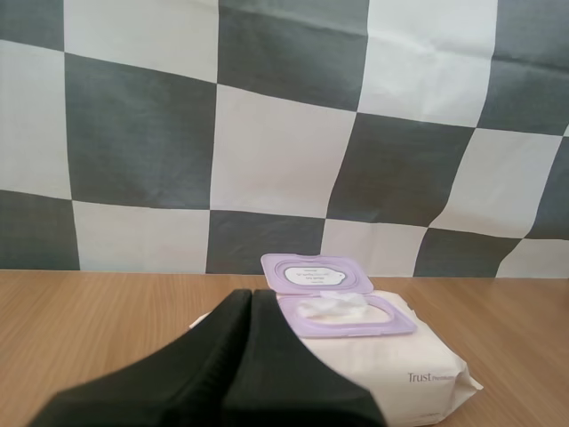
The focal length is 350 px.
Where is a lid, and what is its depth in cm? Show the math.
Location: (293, 275)
Edge pixels: (265, 273), (367, 277)
Size in the image = √((367 − 265)² + (277 − 273)²) = 102 px
Real size ≈ 10.9 cm
Depth = focal length × real size ÷ size in the image = 350 × 10.9 ÷ 102 = 37.4 cm
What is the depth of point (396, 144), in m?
0.412
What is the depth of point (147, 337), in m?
0.332
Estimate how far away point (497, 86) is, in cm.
40.3
